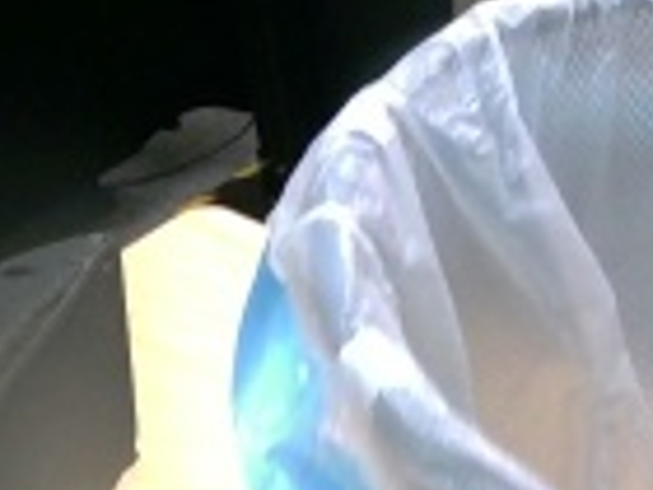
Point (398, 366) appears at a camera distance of 166 mm.
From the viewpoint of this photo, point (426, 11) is 1487 mm away.
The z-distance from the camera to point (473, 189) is 258 mm.
